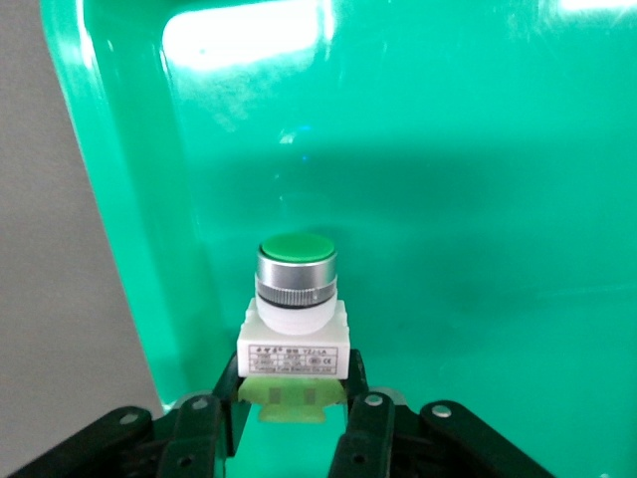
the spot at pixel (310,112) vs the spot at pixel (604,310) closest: The spot at pixel (310,112).
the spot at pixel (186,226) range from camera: 16 centimeters.
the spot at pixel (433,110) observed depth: 15 centimeters.
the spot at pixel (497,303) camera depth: 18 centimeters.
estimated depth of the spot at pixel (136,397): 20 centimeters.
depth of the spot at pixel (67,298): 18 centimeters.
